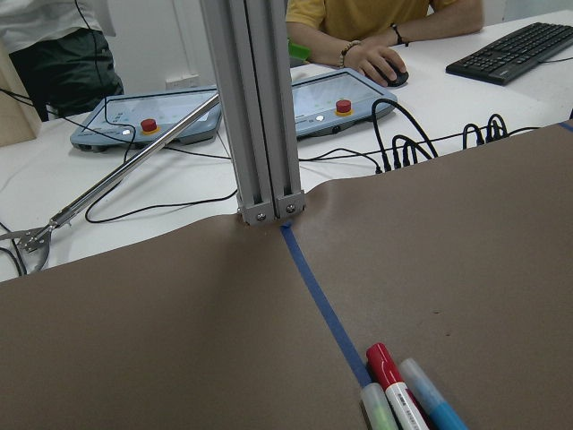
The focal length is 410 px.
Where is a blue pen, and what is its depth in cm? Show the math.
Pixel: (444, 417)
Edge pixels: (421, 406), (439, 392)
Apparent size = sqrt((439 - 421)**2 + (406 - 392)**2) = 23 px
Actual size ~ 1.4 cm
Depth = focal length * actual size / apparent size = 410 * 1.4 / 23 = 25.0 cm
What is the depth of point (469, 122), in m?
0.777
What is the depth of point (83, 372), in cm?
31.6
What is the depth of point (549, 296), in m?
0.330
